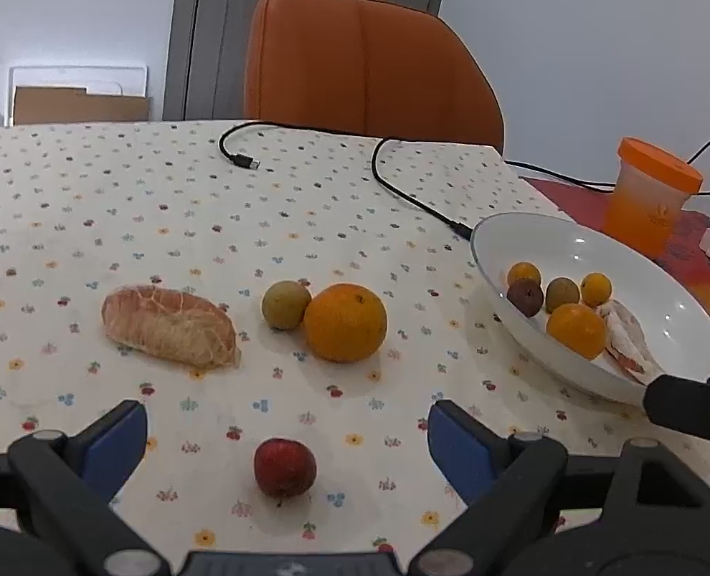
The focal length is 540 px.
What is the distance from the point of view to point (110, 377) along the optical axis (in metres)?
0.227

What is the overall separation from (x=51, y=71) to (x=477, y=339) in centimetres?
164.0

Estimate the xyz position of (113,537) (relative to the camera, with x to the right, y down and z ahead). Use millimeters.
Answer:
(-32, 34, 62)

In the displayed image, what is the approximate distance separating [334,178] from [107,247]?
229 mm

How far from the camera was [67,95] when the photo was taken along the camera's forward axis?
4.611 ft

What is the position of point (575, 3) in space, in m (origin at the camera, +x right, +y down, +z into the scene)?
(0.572, -0.698, 1.117)

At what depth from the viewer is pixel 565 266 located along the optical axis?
0.409 meters

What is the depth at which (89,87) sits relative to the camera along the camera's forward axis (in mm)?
1461

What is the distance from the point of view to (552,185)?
2.144 ft

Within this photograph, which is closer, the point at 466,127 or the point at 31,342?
the point at 31,342

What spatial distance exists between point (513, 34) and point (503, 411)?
1.393m

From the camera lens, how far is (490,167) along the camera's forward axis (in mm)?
623

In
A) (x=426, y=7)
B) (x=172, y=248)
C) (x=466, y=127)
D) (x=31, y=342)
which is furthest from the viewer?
(x=426, y=7)

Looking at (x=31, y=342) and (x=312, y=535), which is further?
(x=31, y=342)

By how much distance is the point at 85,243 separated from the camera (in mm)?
311

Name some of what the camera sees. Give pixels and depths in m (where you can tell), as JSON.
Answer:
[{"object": "black cable", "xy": [460, 229]}, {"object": "small red fruit", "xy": [285, 468], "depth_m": 0.190}, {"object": "peeled citrus segment", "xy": [171, 329], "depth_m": 0.246}, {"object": "orange chair", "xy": [368, 69], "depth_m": 0.753}, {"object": "small green-brown fruit", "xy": [287, 306], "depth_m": 0.278}]

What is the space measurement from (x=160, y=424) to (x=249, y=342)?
0.072 metres

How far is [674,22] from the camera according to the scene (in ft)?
2.806
